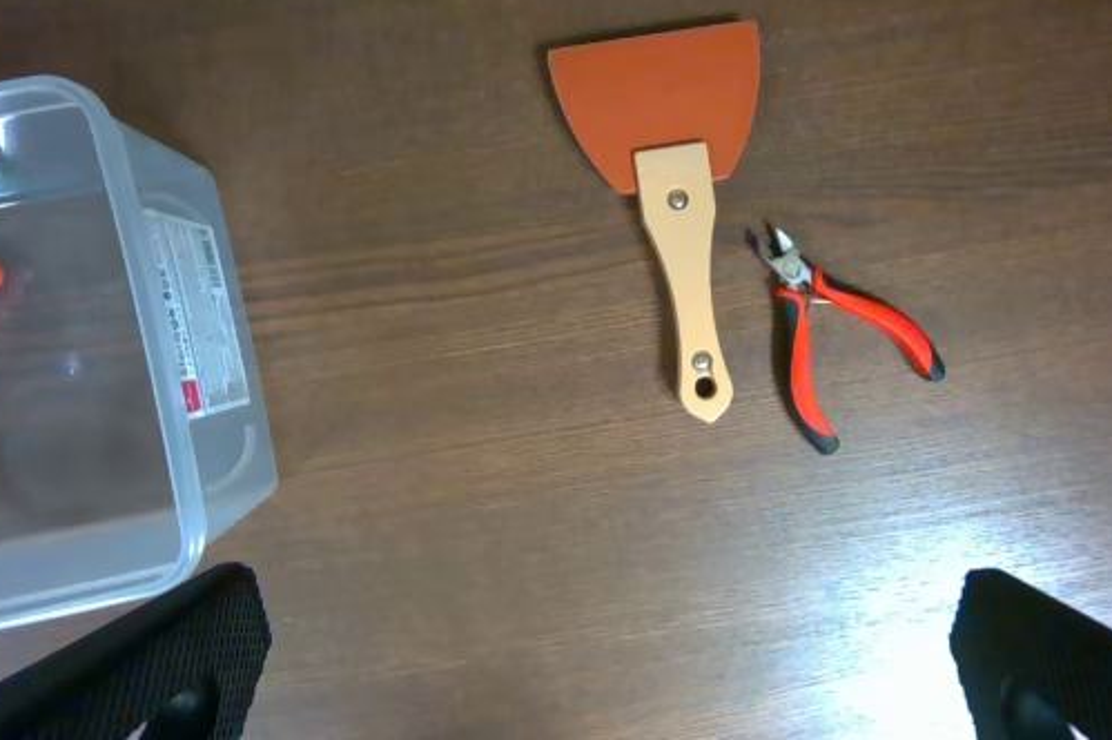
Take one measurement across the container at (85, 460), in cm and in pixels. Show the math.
Actual size: about 17.8 cm
Edges: (85, 90), (85, 609)
Size in the image = 609 - 90 = 519 px
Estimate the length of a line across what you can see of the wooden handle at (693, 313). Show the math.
Actual size: about 12.9 cm
Edges: (669, 148), (710, 421)
Size in the image = sqrt((710 - 669)^2 + (421 - 148)^2) = 276 px
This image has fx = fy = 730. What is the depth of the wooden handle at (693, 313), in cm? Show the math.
Distance = focal length * actual size / size in the image = 730 * 12.9 / 276 = 34.1 cm
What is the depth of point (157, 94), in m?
0.347
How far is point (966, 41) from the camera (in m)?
0.354
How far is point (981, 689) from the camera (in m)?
0.088
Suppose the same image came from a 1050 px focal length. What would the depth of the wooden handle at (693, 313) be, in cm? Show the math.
Distance = focal length * actual size / size in the image = 1050 * 12.9 / 276 = 49.1 cm
